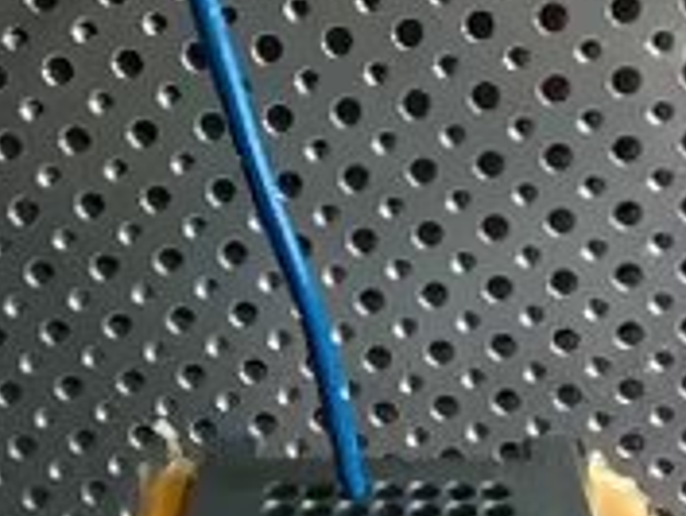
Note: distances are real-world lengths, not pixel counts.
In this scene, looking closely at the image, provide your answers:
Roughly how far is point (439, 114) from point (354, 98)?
25mm

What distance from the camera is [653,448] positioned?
1.244 feet

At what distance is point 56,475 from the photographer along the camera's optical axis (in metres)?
0.391

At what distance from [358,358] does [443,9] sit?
0.363 ft

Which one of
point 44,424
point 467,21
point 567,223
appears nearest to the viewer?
point 467,21

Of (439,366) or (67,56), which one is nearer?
(67,56)

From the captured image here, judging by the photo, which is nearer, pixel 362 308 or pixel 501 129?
pixel 501 129

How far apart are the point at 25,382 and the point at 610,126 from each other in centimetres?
19.9

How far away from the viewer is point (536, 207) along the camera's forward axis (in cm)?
35.0

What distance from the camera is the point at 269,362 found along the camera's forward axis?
1.217 feet

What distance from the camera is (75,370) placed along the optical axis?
374 millimetres

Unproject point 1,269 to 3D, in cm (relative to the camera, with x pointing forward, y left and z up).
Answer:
(36.1, 10.4, -0.4)

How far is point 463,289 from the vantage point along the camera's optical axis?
0.360m

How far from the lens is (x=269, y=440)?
1.254 feet

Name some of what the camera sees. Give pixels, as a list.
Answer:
- blue cable (261, 172)

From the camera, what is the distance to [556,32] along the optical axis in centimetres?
33.2

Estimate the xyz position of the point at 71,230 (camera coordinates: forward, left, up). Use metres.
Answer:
(0.357, 0.082, 0.008)

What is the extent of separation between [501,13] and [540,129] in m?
0.035
